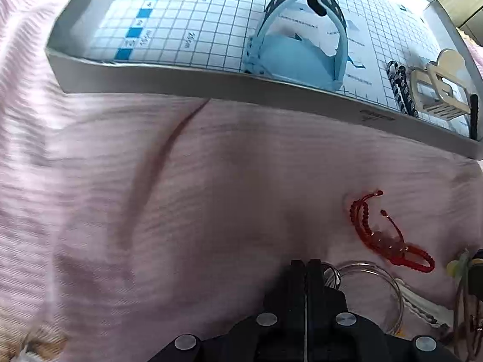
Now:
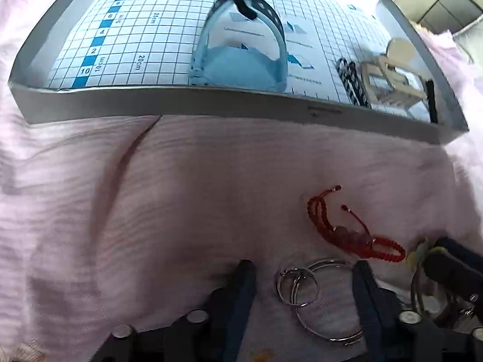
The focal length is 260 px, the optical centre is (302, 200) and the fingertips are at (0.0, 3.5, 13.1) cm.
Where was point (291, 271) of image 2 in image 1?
[327, 270]
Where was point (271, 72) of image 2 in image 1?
[327, 68]
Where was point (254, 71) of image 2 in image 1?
[309, 65]
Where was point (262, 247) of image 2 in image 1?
[302, 244]
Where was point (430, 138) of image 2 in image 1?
[468, 153]
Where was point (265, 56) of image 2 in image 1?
[320, 50]
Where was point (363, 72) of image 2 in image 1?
[412, 78]
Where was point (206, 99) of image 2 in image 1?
[260, 89]
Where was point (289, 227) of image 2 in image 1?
[329, 226]
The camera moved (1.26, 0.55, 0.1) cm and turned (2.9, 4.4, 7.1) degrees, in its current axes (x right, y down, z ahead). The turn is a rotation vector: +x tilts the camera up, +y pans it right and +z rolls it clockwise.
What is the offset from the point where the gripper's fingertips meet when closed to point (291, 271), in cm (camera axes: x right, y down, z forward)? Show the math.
In image 1: (327, 270)
Lens distortion: small
Without the rotation = (327, 270) rotated by (-2.9, -4.4, -7.1) degrees = (317, 281)
Shift in x = 317 − 291 = 26 px
Pixels from centre = 317 − 302 = 15 px
Depth = (focal length × move right − pixels from centre × move ahead) ÷ shift = (260 × 1.26 − 15 × 0.1) ÷ 26 = (327.6 − 1.5) ÷ 26 = 326.1 ÷ 26 = 12.5 cm
Right of the camera = (x − centre x) × depth ÷ focal length = (291 − 302) × 12.5 ÷ 260 = -0.5 cm
Down from the camera = (y − centre y) × depth ÷ focal length = (271 − 200) × 12.5 ÷ 260 = 3.4 cm
Offset = (right, down, depth) − fingertips = (-0.5, 3.4, 12.5) − (0.0, 3.5, 13.1) = (-0.5, -0.1, -0.6) cm
Between the fingers? yes
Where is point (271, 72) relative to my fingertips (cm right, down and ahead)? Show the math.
In image 1: (327, 68)
Lens distortion: too large to triangulate
Estimated depth ≈ 13.8 cm
Right of the camera ≈ -1.8 cm
Down from the camera ≈ -7.5 cm
Offset = (right, down, depth) − fingertips = (-1.8, -7.5, 13.8) − (0.0, 3.5, 13.1) = (-1.8, -11.0, 0.7) cm
Between the fingers? no
